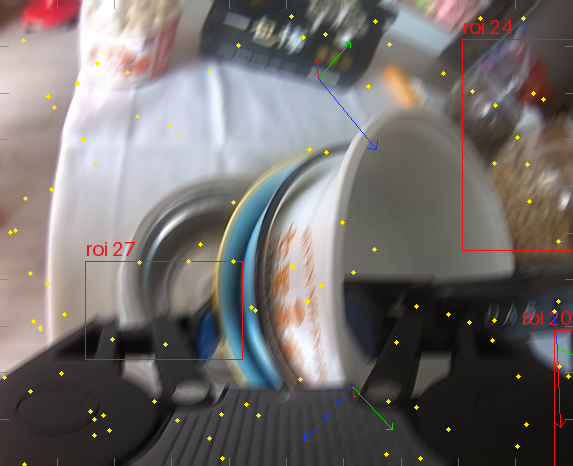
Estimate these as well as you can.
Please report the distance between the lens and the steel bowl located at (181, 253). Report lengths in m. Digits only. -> 0.255
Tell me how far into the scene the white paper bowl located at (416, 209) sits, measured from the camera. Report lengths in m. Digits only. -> 0.177
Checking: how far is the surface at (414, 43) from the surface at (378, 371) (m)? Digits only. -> 2.387
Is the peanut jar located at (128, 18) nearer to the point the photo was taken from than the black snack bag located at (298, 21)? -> Yes
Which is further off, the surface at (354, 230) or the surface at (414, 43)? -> surface at (414, 43)
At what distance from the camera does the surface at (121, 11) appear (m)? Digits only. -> 0.242
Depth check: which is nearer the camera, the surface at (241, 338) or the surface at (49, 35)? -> surface at (241, 338)
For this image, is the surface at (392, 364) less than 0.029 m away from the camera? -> No
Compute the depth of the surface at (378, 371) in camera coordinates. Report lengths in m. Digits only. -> 0.069
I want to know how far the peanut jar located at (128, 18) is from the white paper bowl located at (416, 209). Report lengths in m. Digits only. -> 0.321
